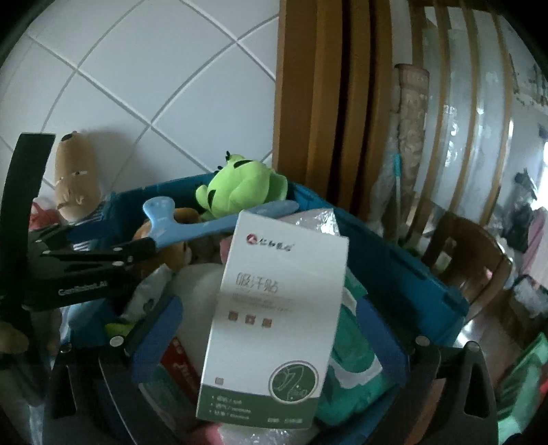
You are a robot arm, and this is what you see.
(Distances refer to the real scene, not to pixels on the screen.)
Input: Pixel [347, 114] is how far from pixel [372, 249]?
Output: Approximately 60.0 cm.
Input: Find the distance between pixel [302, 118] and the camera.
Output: Approximately 63.8 cm.
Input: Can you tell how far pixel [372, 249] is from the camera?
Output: Approximately 27.8 cm.
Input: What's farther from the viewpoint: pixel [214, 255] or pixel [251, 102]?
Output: Pixel [251, 102].
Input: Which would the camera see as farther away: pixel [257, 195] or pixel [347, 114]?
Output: Pixel [347, 114].
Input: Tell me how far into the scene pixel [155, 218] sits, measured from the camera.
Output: Approximately 26.4 cm.
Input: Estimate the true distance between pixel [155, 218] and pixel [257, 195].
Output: Approximately 17.5 cm.
